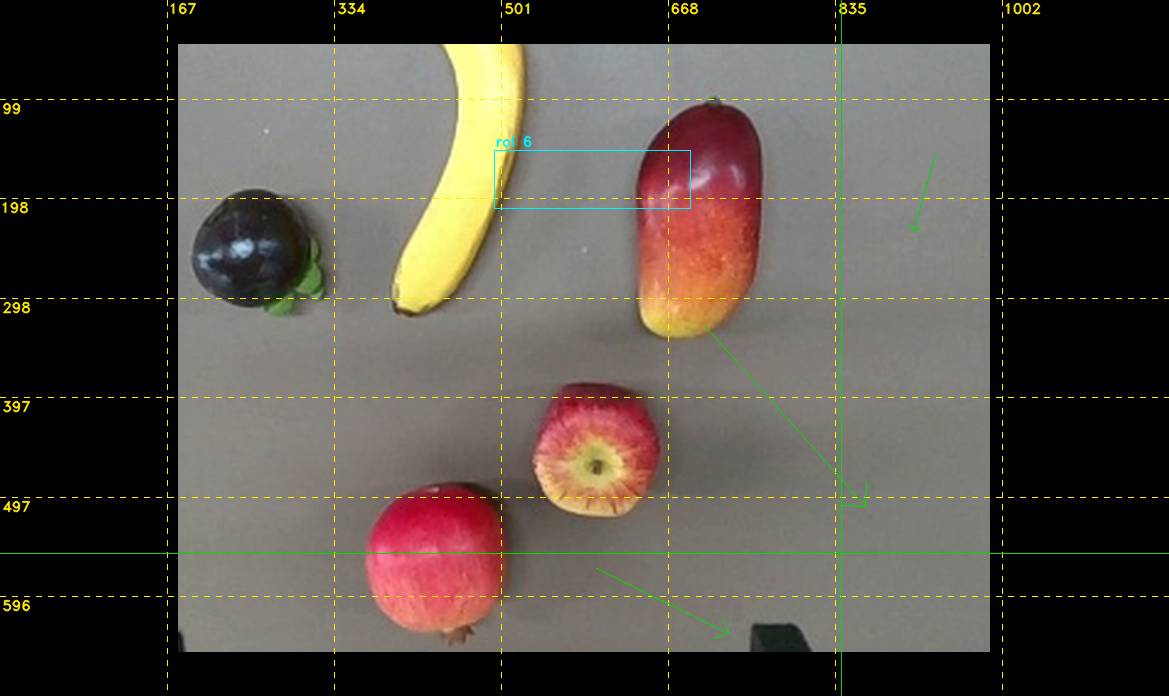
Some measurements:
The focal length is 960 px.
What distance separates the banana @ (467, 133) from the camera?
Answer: The camera is 48.5 cm from the banana @ (467, 133).
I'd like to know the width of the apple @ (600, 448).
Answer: Around 6.4 cm, I'd say.
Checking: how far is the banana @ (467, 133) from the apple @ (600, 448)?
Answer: Somewhere around 17.3 cm.
